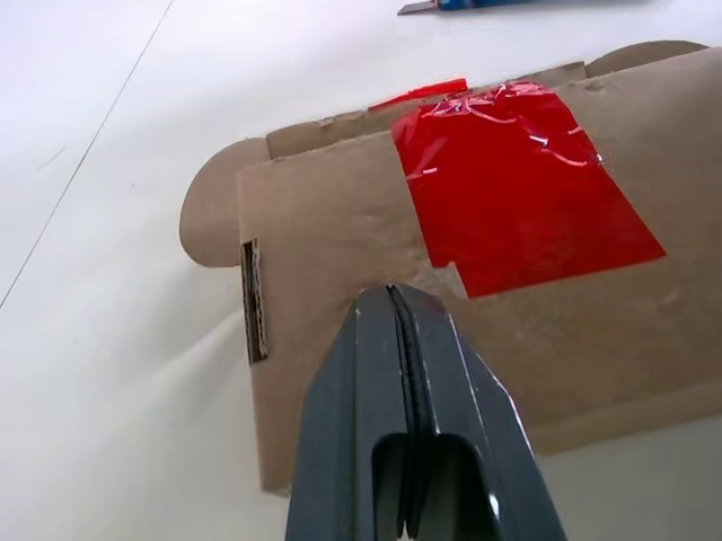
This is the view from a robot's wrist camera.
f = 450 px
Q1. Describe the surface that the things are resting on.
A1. A white, smooth surface

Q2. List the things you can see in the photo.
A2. There is a flattened brown cardboard box with red tape on it, part of a blue-handled tool with a blade at the top edge, and dark gripper jaws.

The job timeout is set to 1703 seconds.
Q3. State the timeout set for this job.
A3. The job timeout is 1703 seconds.

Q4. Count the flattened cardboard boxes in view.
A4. One

Q5. I want the one farther from the camera, the red tape at (518, 179) or point (355, 366).
A5. The red tape at (518, 179)

